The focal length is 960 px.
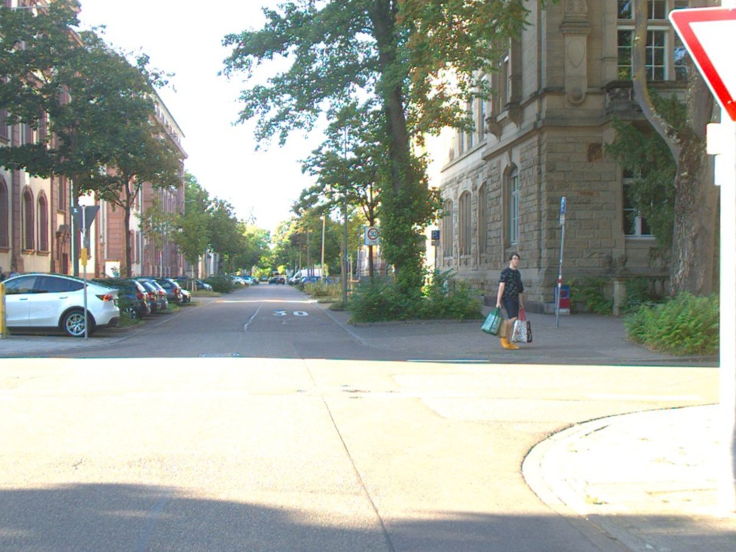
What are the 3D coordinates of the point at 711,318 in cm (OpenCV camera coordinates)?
(670, 80, 1902)

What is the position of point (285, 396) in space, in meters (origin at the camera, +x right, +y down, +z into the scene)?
(-1.04, 1.45, 12.05)

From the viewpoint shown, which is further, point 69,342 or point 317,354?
point 69,342

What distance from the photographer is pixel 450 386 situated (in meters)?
13.4

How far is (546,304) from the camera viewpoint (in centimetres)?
3177

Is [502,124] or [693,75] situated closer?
[693,75]

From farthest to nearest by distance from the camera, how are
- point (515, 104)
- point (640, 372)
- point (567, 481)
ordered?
point (515, 104) → point (640, 372) → point (567, 481)

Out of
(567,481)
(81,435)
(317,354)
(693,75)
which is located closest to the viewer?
(567,481)

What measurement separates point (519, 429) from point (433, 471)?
2.76 metres

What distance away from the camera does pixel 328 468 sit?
763cm

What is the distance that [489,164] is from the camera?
3980 centimetres

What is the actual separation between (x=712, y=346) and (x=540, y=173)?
14.4 m

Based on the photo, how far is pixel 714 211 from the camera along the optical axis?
2403 cm

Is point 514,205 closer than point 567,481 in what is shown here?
No

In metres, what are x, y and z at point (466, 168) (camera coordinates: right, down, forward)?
(4.87, -5.06, 47.94)

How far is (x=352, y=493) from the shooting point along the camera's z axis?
682 centimetres

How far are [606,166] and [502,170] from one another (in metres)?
6.12

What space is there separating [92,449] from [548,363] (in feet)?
34.3

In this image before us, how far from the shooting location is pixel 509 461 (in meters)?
8.25

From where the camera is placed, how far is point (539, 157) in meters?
32.5

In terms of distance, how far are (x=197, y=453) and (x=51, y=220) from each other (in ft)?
137

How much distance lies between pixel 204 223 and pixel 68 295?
1918 inches

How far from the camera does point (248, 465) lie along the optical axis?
7.68 metres
